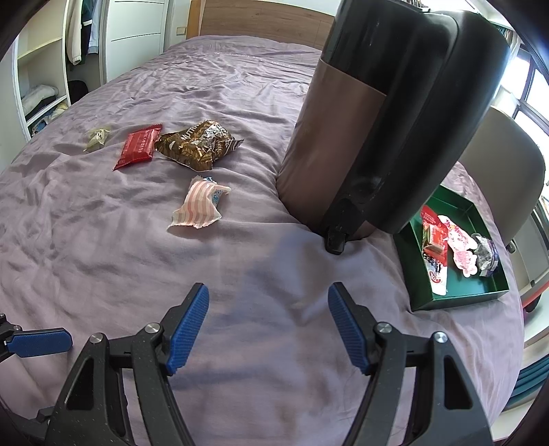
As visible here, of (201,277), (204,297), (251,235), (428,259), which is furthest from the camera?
(428,259)

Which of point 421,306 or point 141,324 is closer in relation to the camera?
point 141,324

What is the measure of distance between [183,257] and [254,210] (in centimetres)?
8.4

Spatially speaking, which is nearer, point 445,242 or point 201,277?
point 201,277

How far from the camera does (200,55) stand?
760 millimetres

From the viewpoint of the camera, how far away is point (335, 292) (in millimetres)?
107

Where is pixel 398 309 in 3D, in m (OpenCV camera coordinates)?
(0.126, 0.077, 0.165)

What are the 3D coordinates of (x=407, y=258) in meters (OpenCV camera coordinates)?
(0.157, 0.032, 0.199)

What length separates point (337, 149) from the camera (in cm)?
15.8

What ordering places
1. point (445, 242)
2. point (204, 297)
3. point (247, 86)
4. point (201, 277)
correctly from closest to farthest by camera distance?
1. point (204, 297)
2. point (201, 277)
3. point (445, 242)
4. point (247, 86)

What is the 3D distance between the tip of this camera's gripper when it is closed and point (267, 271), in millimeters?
38

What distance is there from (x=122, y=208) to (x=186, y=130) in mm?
122

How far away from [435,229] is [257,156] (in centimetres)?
26.3

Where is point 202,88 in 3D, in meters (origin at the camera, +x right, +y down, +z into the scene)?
(-0.154, -0.333, 0.400)

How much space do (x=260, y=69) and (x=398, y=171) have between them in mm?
809

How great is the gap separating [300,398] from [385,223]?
0.129 metres

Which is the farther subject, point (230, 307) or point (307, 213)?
point (307, 213)

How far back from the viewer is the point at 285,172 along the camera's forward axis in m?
0.237

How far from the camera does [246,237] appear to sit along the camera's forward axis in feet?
0.592

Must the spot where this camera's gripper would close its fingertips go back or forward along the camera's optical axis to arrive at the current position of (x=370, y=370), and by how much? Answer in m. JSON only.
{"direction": "back", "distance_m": 0.070}

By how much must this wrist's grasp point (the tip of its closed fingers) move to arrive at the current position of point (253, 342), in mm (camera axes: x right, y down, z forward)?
(-11, 46, 9)

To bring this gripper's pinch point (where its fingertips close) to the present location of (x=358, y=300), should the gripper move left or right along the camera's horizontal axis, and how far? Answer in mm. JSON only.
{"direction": "right", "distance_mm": 77}

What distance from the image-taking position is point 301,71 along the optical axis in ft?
2.578

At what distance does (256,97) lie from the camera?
0.395 m

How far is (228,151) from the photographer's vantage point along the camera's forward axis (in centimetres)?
24.8

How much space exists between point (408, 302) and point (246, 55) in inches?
48.01

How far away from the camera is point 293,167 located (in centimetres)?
22.1
